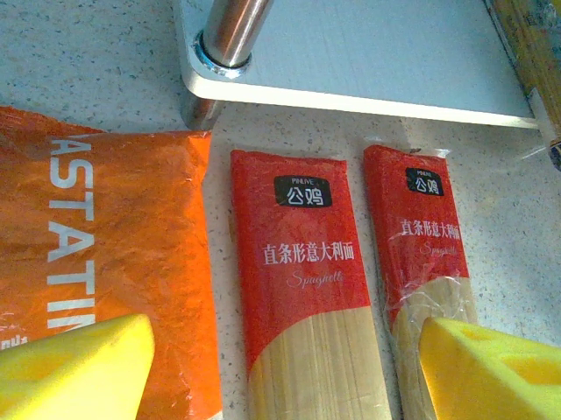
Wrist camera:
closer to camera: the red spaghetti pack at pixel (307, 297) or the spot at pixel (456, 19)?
The red spaghetti pack at pixel (307, 297).
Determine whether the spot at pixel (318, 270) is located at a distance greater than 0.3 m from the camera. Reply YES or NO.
NO.
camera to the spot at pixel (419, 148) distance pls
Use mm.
313 mm.
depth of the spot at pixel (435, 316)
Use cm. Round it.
23 cm.
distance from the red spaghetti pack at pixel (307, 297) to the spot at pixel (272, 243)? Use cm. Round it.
4 cm.
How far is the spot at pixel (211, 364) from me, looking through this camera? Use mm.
154 mm.
